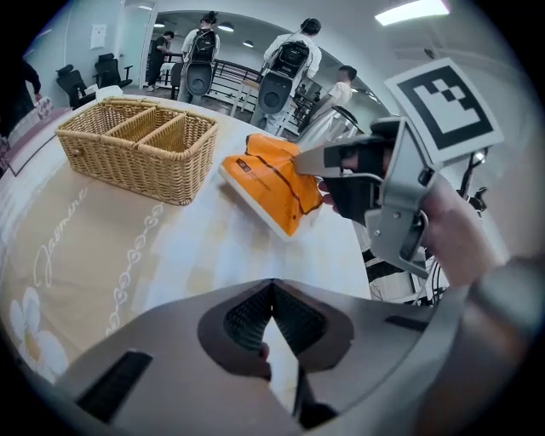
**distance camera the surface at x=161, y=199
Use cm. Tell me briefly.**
In this image, the depth of the surface at x=161, y=199 is roughly 15.2 cm.

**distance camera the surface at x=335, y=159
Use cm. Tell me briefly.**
In this image, the depth of the surface at x=335, y=159 is roughly 10.1 cm.

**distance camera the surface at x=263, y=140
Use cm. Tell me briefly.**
In this image, the depth of the surface at x=263, y=140 is roughly 16.1 cm.

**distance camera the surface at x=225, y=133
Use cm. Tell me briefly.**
In this image, the depth of the surface at x=225, y=133 is roughly 32.5 cm.

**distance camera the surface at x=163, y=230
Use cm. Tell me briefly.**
In this image, the depth of the surface at x=163, y=230 is roughly 13.9 cm.

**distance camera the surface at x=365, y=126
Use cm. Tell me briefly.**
In this image, the depth of the surface at x=365, y=126 is roughly 303.6 cm.

